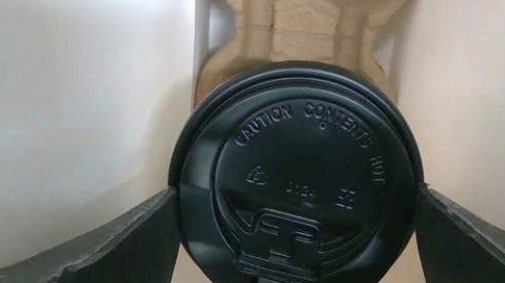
[request] Looking at this frame, should the TCP go left to align with the brown pulp cup carrier at [330, 31]?
(A) Yes
(B) No
[reply] (B) No
[request] From the camera, how far is the brown pulp cup carrier at [330, 31]?
(A) 17.3cm
(B) 26.5cm
(C) 11.3cm
(D) 40.7cm
[reply] (A) 17.3cm
